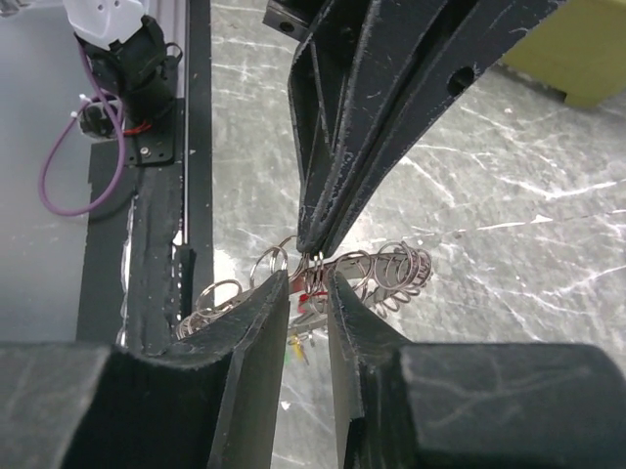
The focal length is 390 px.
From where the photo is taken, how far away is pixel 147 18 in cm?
43.5

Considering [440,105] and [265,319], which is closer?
[265,319]

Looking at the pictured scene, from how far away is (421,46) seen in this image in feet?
0.373

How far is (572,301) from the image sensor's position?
0.444m

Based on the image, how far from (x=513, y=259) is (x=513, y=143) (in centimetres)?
17.7

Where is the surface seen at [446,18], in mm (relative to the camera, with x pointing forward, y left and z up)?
(107, -36, 61)

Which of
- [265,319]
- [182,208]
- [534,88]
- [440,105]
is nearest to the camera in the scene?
[265,319]

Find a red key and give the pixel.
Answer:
(313,294)

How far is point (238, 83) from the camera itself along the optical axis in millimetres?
586

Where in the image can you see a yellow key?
[295,348]

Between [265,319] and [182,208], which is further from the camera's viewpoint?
[182,208]

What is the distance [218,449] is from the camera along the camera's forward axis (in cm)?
6.7

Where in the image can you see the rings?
[391,267]

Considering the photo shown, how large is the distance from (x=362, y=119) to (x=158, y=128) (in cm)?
49.5

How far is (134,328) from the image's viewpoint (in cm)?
43.1

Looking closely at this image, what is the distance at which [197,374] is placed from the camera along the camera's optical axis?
0.050 metres

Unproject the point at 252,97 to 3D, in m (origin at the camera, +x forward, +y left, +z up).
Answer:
(0.574, 0.101, 0.203)

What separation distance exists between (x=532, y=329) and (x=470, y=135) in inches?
10.75

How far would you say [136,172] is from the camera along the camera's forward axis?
1.697 feet

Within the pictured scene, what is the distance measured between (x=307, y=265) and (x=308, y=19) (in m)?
0.101
